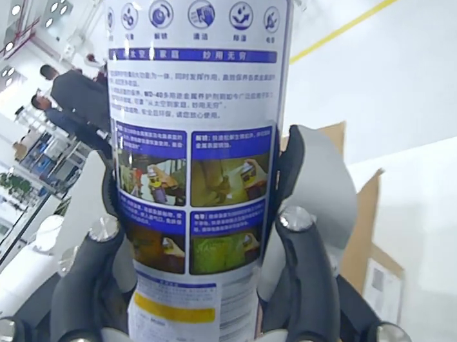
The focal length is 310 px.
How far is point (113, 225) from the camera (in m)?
0.09
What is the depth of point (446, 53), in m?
1.41
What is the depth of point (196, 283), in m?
0.10
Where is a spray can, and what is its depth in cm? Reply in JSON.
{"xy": [198, 11], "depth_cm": 7.8}
